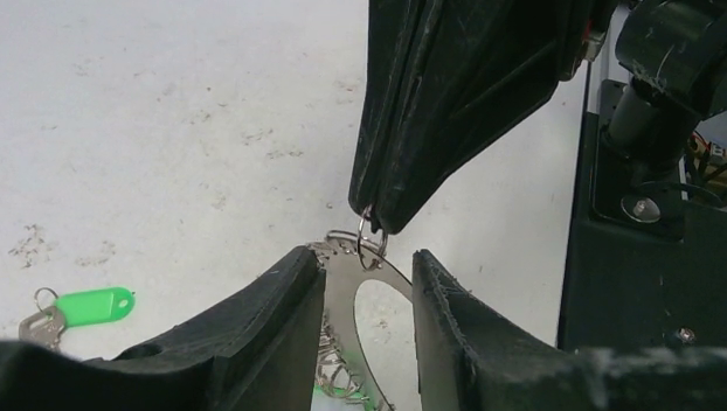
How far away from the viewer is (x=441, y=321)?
0.089m

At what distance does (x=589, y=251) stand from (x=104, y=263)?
0.338 meters

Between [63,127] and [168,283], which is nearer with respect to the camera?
[168,283]

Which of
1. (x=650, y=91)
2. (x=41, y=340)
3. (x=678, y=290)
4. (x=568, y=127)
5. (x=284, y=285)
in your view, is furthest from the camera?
(x=568, y=127)

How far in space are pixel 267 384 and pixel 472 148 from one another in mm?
108

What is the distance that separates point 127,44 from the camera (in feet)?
1.698

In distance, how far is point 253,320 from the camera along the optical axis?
8.9 centimetres

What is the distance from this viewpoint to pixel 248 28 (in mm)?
550

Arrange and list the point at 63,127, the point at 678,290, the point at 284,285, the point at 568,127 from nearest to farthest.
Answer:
1. the point at 284,285
2. the point at 678,290
3. the point at 63,127
4. the point at 568,127

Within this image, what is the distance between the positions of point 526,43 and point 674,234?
29.7 cm

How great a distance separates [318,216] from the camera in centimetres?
37.5

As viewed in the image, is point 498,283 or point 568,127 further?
point 568,127

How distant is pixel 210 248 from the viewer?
0.353 metres

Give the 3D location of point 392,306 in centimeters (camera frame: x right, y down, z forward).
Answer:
(1.9, 6.5, 32.7)

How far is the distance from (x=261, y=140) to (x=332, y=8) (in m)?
0.242

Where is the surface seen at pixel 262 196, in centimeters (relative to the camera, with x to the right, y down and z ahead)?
(-7.6, -0.7, 38.6)

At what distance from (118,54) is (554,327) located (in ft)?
1.540

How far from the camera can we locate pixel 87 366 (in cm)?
4.1

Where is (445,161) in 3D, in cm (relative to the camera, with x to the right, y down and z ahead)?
(2.6, -1.3, 15.5)

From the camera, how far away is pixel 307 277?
0.123 metres

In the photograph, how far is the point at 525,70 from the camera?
158 millimetres

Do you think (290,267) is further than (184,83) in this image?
No

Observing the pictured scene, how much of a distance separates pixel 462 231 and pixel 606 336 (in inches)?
4.65
